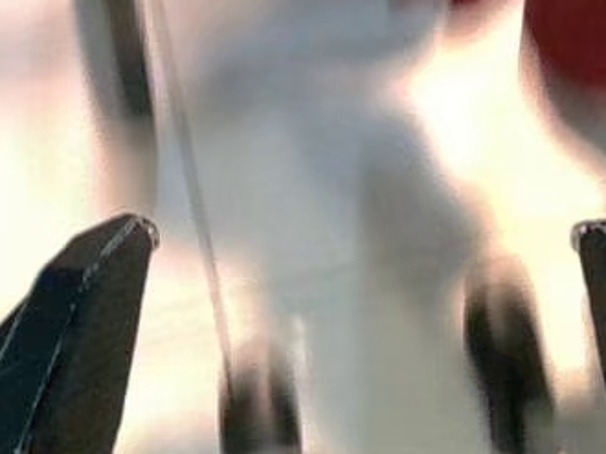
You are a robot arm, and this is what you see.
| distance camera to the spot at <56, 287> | 3.3 in |
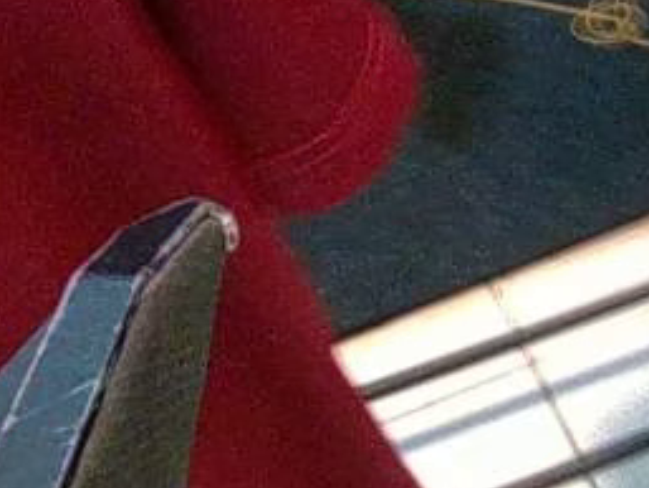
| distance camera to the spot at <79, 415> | 3.1 in |
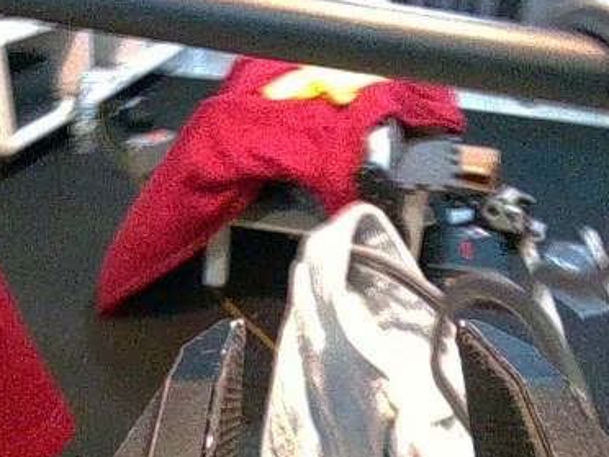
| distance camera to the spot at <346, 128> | 45.7 in |
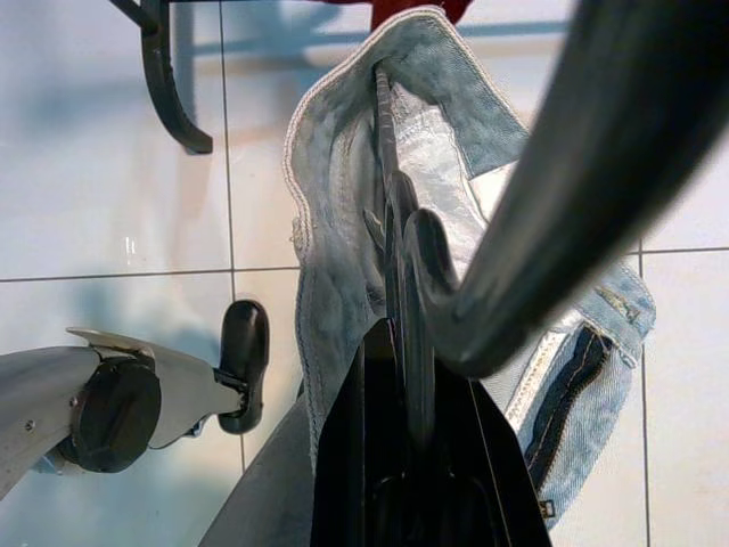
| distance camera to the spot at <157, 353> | 15.6 in |
